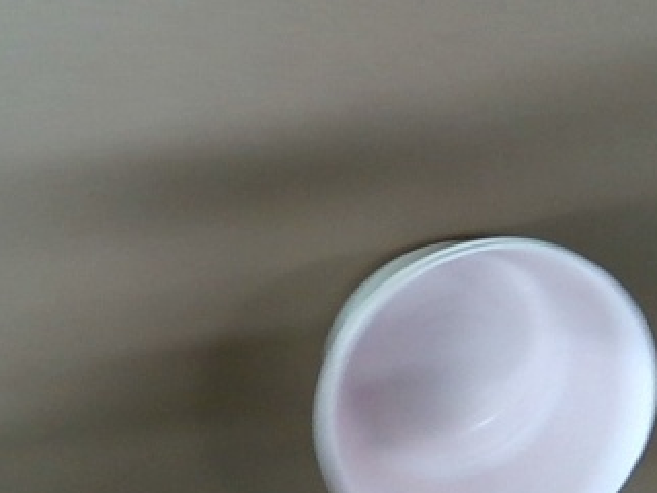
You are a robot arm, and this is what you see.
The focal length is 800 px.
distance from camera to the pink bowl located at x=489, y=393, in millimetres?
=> 326mm.
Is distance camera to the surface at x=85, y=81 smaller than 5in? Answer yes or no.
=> No.
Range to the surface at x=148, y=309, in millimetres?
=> 303mm.
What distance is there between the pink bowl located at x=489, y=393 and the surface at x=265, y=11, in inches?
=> 6.8in.
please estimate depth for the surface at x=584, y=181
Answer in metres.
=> 0.327m.
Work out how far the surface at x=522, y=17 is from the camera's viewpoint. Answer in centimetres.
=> 30.7cm.
